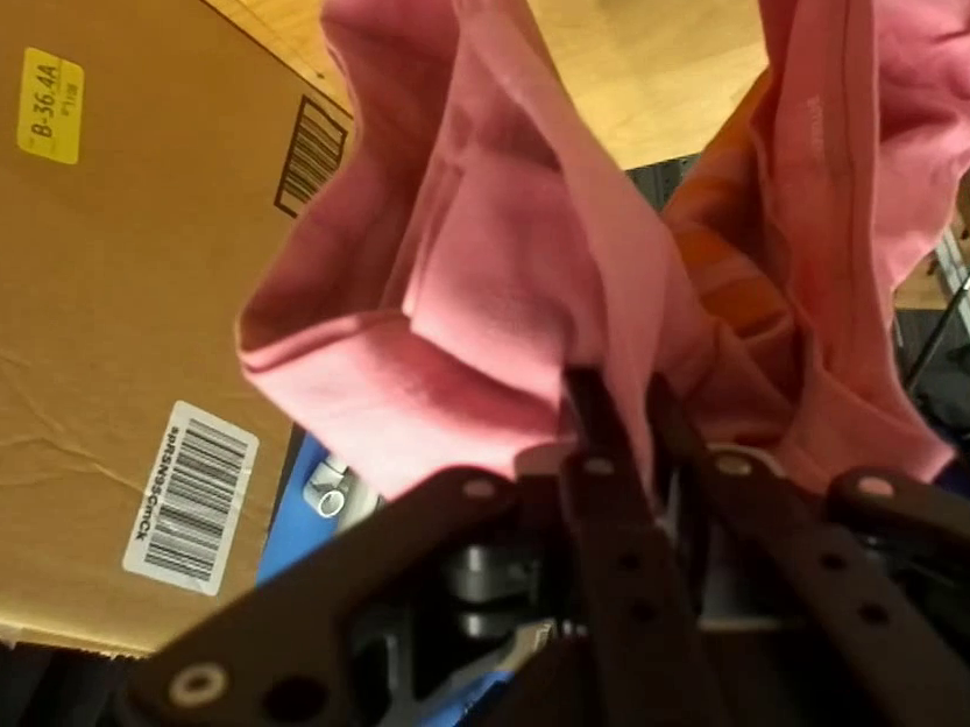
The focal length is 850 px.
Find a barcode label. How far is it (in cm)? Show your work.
Pixel: (192, 499)
Opposite edges: (167, 584), (218, 417)
Size in pixels = √((218 − 167)² + (584 − 417)²) = 175 px
True size ≈ 7.6 cm
Depth = focal length × true size ÷ size in pixels = 850 × 7.6 ÷ 175 = 36.9 cm
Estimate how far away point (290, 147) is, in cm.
47.1
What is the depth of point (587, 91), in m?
0.466
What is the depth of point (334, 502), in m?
1.243
